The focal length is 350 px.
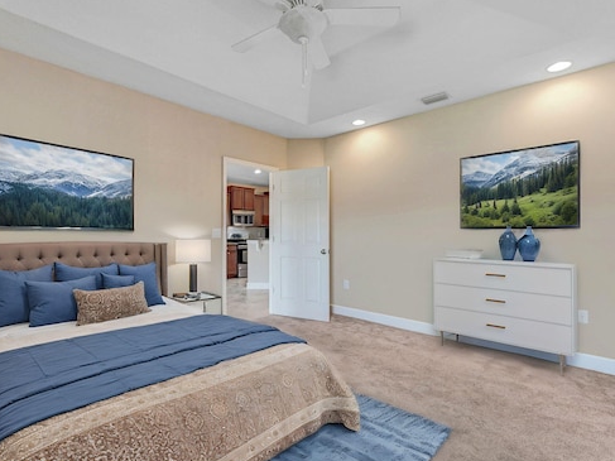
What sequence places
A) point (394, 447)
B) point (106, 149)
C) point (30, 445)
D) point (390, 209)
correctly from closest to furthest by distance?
point (30, 445)
point (394, 447)
point (106, 149)
point (390, 209)

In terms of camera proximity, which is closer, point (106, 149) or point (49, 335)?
point (49, 335)

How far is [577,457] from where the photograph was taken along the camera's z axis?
6.48 feet

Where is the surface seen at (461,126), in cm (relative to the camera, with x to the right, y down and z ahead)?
(172, -117, 397)

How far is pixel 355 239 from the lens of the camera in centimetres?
493

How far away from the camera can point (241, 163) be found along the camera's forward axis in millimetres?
4639

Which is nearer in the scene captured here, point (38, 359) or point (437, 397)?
point (38, 359)

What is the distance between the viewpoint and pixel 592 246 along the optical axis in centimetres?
320

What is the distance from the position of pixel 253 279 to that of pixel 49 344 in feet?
17.8

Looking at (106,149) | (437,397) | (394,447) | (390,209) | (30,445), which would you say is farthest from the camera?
(390,209)

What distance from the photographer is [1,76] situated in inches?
105

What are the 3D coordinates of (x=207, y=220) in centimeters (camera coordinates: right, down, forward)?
(-125, -13, 426)

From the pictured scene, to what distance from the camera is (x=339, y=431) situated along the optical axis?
2.13m

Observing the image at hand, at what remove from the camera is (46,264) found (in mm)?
2800

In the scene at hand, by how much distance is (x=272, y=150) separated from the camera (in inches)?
201

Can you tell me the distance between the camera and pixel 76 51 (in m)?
2.69

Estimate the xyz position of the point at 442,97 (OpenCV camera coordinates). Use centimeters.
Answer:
(145, -144, 380)

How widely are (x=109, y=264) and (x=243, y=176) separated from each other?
530 cm

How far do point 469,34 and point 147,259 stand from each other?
3648 millimetres

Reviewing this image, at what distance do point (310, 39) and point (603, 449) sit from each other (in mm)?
3049

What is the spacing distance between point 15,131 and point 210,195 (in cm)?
198

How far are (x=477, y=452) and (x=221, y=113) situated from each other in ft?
12.9

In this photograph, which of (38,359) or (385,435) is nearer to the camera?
(38,359)
